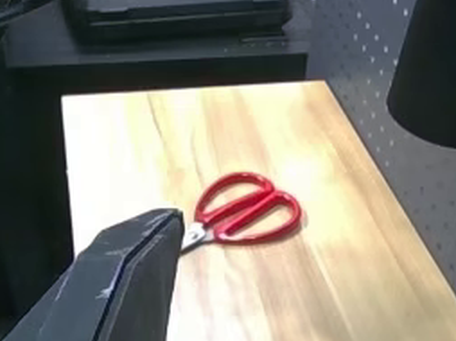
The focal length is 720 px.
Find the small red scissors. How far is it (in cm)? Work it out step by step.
Position in the image: (221, 223)
Edges: (194, 214), (297, 202)
Size in pixels = √((297 - 194)² + (214 - 202)²) = 104 px
Actual size ≈ 9.4 cm
Distance from the camera = focal length × actual size / size in pixels = 720 × 9.4 / 104 = 65.1 cm
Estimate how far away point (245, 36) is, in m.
1.143
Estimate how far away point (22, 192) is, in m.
0.921
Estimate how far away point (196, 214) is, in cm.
62.5
